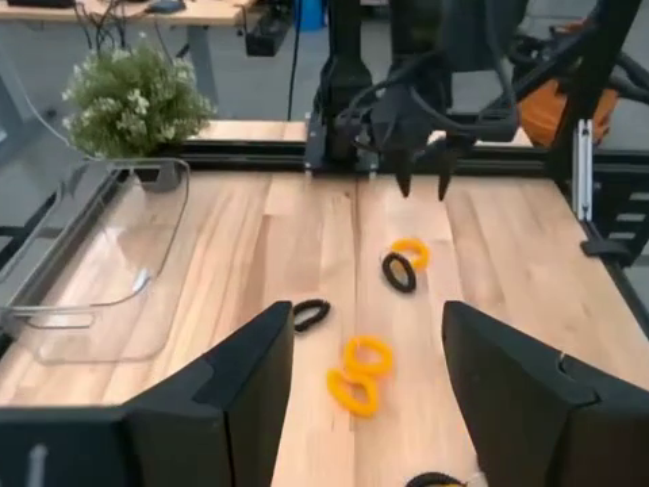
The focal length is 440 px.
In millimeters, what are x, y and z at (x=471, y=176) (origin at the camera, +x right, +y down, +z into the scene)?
(249, -114, 740)

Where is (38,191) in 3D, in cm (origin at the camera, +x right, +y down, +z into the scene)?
(-142.2, -25.9, 218.2)

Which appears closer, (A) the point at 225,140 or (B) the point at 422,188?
(B) the point at 422,188

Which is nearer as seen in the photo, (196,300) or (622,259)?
(196,300)

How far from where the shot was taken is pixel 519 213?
0.663 m

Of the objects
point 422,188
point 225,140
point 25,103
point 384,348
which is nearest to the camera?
point 384,348

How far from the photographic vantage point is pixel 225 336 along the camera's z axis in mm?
500

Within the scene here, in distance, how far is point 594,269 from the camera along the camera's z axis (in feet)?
1.877

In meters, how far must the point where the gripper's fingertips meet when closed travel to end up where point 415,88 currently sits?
0.337

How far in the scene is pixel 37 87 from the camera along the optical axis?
2.974m

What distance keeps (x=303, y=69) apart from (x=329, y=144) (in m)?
2.790

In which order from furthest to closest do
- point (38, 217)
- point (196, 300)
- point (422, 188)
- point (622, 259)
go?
point (38, 217) > point (422, 188) > point (622, 259) > point (196, 300)

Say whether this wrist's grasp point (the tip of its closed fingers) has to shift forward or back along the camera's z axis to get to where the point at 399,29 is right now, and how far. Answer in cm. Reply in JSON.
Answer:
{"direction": "forward", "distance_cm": 29.1}

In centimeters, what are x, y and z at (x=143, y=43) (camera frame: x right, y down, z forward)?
(-25.3, -28.0, 61.7)

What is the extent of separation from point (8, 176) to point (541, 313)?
263.2cm

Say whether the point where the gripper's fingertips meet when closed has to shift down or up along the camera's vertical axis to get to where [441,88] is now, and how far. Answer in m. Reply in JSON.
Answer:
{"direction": "up", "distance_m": 0.162}

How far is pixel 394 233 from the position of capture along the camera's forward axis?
630 mm

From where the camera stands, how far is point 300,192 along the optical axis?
2.319 ft

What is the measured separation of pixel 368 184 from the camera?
72.2 centimetres

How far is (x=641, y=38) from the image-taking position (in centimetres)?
369.0

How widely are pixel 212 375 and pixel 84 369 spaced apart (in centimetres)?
48.0

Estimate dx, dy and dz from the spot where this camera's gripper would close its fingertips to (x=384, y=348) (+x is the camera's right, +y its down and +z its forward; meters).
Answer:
(0.054, 0.095, 0.370)

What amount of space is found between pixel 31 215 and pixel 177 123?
1.834 metres

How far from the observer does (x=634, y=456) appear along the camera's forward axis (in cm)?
4.8

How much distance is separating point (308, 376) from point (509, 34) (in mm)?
361

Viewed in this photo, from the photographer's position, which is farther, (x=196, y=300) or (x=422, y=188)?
(x=422, y=188)

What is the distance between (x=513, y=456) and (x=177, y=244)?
1.958ft
